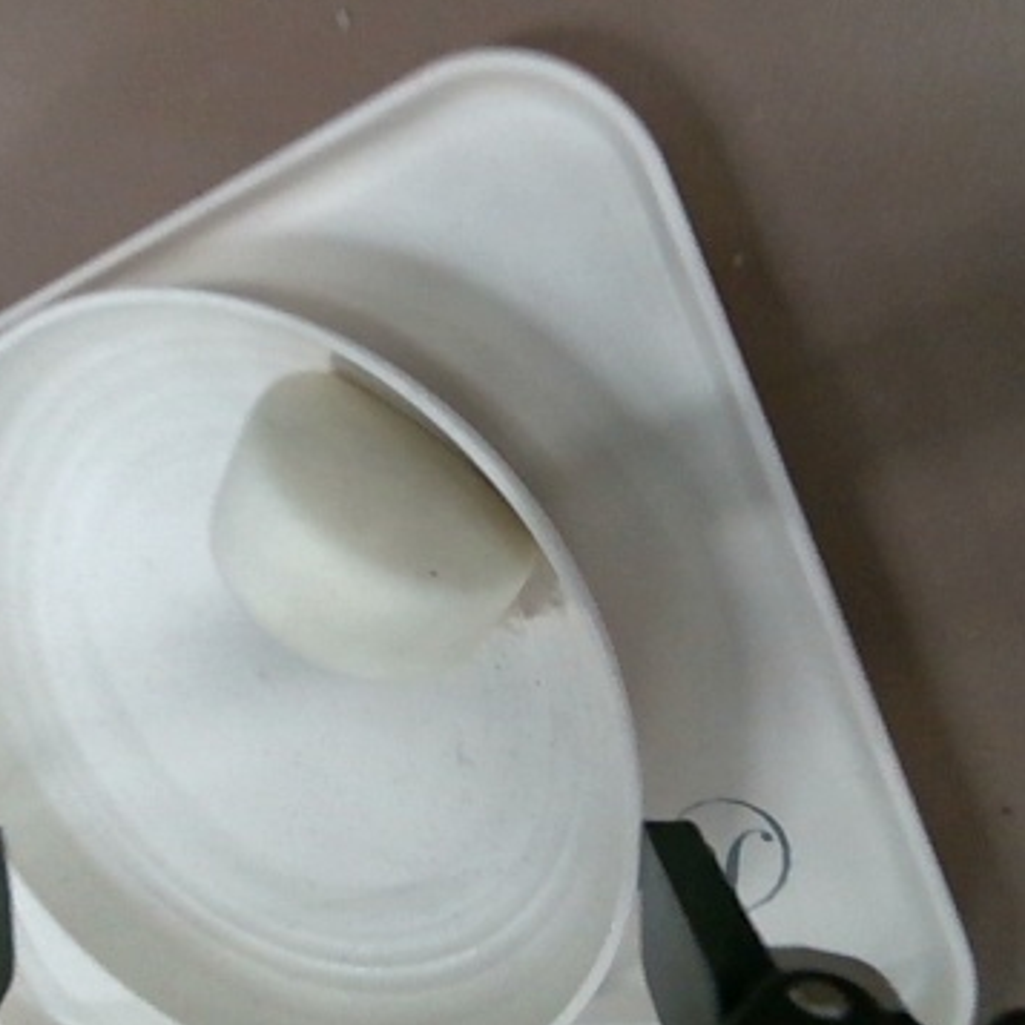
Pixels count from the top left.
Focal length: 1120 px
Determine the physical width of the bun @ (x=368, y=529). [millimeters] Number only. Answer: 62
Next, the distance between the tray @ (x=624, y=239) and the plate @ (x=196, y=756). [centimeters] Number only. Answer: 18.0
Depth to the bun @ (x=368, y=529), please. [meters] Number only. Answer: 0.212
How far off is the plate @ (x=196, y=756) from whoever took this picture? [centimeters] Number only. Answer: 29.8
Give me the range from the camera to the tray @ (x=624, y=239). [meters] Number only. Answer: 0.207
